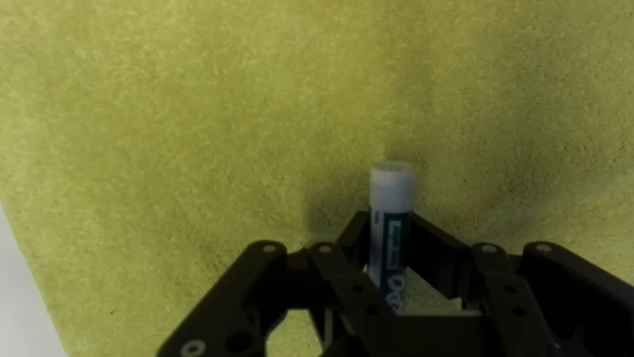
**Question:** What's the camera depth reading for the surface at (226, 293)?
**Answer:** 10.2cm.

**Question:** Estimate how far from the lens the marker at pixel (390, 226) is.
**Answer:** 15.0cm.

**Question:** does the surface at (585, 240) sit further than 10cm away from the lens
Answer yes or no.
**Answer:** Yes.

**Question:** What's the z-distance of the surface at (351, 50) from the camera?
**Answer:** 16.1cm.

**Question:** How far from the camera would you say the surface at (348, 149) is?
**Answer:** 17.3cm.

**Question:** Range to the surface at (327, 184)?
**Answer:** 17.7cm.

